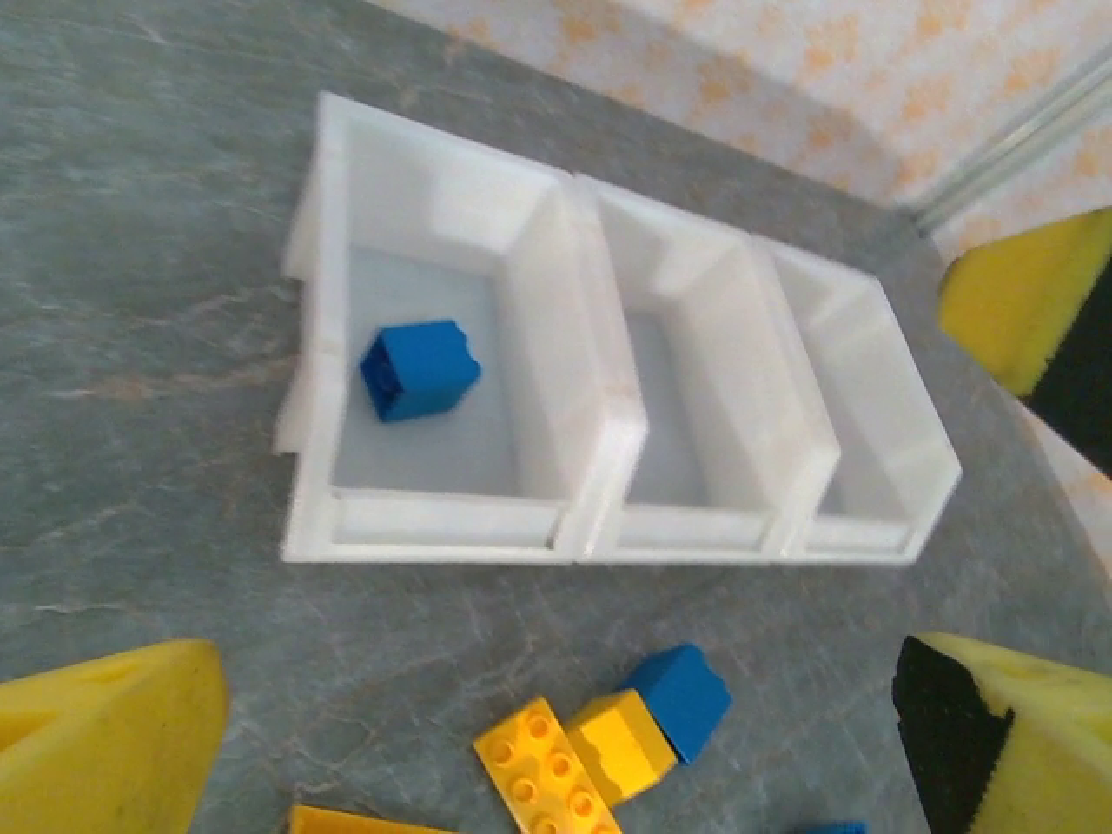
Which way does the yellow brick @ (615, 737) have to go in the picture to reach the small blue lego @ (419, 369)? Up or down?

up

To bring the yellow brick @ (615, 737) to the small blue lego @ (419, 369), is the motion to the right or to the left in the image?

left

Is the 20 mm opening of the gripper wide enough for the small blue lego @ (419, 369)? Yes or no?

no

